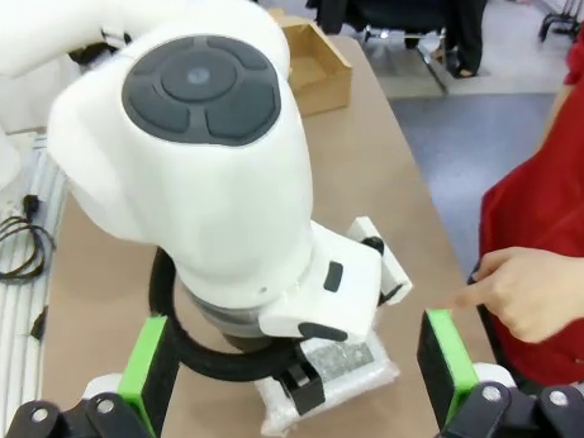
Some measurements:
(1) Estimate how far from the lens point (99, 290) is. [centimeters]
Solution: 61 cm
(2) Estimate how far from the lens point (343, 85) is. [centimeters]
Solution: 81 cm
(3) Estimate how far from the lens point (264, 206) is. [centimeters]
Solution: 21 cm
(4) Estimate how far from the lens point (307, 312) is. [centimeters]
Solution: 27 cm
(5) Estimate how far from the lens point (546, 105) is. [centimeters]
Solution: 237 cm
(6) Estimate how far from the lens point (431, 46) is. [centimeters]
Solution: 255 cm
